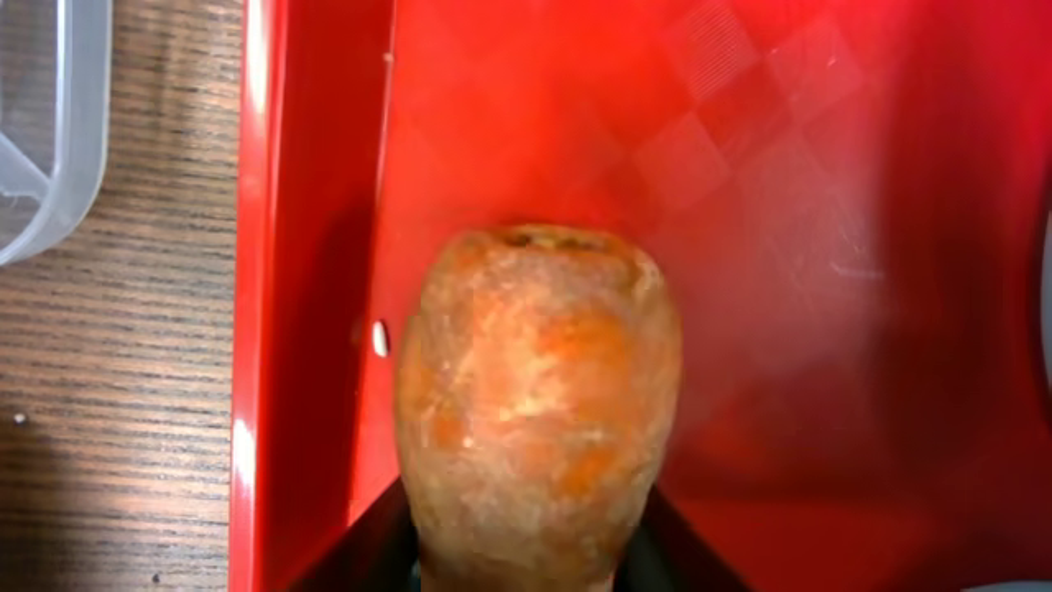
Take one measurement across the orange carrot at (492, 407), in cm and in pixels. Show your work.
True size ~ 3.7 cm
Opposite edges: (395, 407), (674, 407)
Size in the image = 674 - 395 = 279 px
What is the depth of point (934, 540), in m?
0.111
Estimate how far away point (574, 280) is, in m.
0.063
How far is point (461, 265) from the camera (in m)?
0.066
